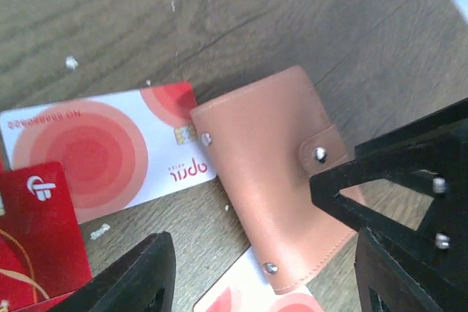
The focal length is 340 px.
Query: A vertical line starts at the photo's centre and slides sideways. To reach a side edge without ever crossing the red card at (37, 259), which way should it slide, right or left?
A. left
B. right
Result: B. right
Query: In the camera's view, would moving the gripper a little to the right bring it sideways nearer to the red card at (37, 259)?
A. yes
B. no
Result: B. no
